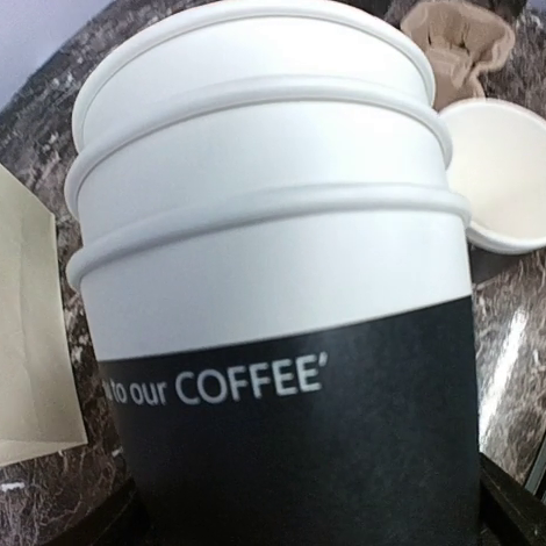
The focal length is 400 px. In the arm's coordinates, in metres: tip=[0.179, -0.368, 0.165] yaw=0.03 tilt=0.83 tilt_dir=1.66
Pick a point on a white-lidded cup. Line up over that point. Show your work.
White-lidded cup: pixel (208, 145)
Spot straight below the gripper: (318, 480)
Gap right in the image: about -0.011 m
Gap up in the image: about 0.048 m
Image right, in the arm's axes = (cos(yaw), sin(yaw)) = (cos(0.03), sin(0.03)) = (1.000, 0.030)
Image up, in the arm's axes = (-sin(yaw), cos(yaw)) = (-0.030, 1.000)
Move = gap right * image right + gap up * image up = -0.011 * (1.000, 0.030) + 0.048 * (-0.030, 1.000) = (-0.012, 0.048) m
Target = tip + move = (0.179, -0.368) + (-0.012, 0.048) = (0.167, -0.320) m
Length of the move = sqrt((-0.012)^2 + 0.048^2) = 0.049 m
Lined up already (within 0.02 m)? 0.049 >= 0.02, so no
